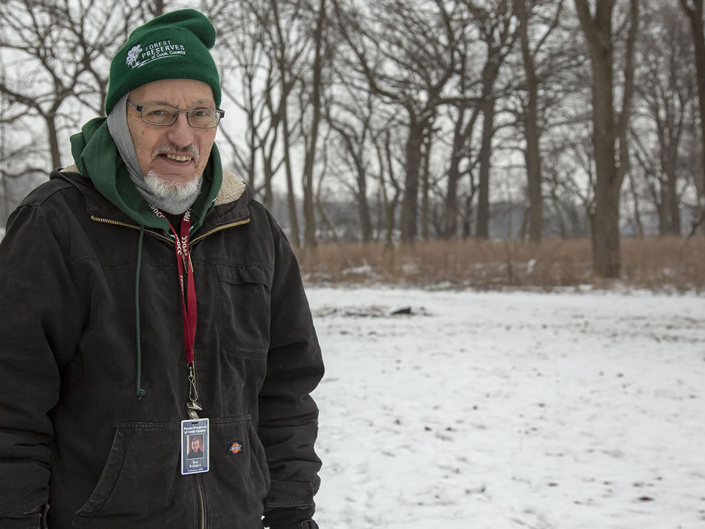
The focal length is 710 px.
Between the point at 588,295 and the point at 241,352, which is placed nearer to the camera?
the point at 241,352

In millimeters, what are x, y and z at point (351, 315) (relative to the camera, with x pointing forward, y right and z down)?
(11729, -24, 839)

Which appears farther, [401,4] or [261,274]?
[401,4]

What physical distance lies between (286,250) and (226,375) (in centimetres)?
45

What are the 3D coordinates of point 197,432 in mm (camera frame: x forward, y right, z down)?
(1676, -371, 400)

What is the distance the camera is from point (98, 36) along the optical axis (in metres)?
18.4

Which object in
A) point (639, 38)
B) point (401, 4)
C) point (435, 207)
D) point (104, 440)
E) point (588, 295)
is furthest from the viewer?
point (435, 207)

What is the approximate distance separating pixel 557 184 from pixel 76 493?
46.9m

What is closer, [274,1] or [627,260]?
[627,260]

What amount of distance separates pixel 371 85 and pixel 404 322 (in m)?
14.5

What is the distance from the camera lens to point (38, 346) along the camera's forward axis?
1518 mm

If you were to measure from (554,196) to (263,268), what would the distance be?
4610cm

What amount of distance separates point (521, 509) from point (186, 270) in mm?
2896

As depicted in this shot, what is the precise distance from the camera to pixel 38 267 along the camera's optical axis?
1.54 meters

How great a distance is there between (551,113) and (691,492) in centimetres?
2939

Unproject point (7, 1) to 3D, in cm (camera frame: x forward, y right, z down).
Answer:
(1446, -714, -544)

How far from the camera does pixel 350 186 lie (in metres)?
49.7

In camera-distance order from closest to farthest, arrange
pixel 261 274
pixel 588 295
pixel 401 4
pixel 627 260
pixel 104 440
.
1. pixel 104 440
2. pixel 261 274
3. pixel 588 295
4. pixel 627 260
5. pixel 401 4

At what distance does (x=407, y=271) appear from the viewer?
18.1 meters

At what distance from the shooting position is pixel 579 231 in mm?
55863

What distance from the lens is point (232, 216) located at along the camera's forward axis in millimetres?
1871

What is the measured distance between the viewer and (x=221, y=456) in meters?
1.72

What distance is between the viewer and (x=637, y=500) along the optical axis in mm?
4036
